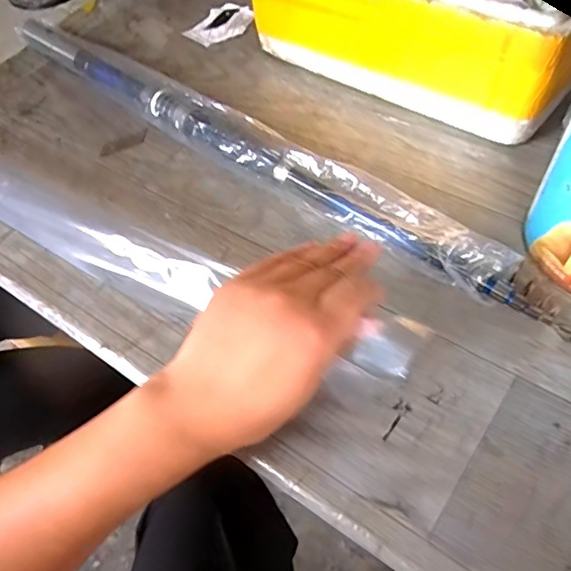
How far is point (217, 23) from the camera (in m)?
0.573
